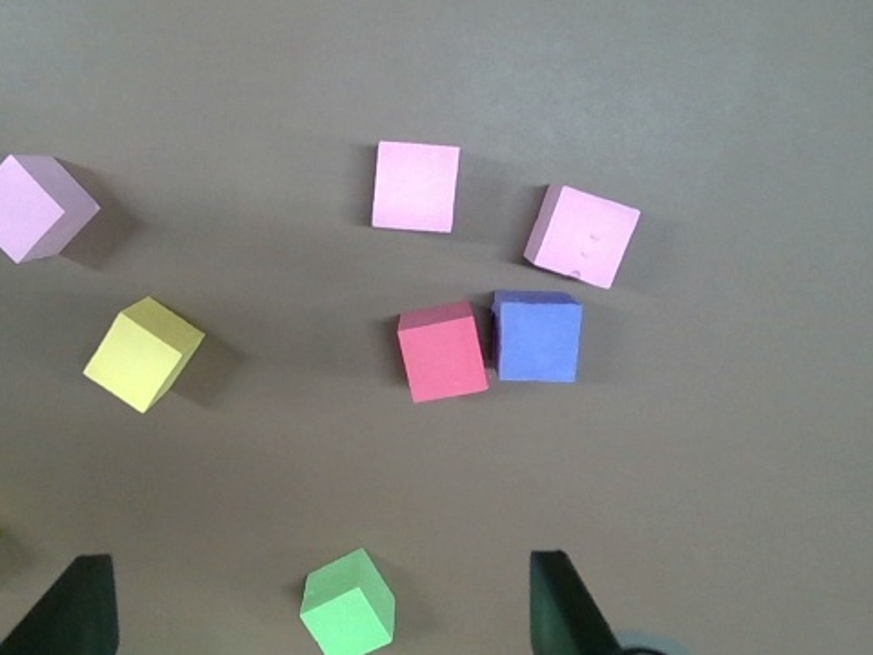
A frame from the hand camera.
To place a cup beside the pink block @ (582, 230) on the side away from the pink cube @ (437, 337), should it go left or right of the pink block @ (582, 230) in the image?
right
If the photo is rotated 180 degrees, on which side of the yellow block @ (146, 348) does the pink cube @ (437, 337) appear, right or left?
left
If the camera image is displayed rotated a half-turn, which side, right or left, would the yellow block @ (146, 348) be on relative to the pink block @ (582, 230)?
right
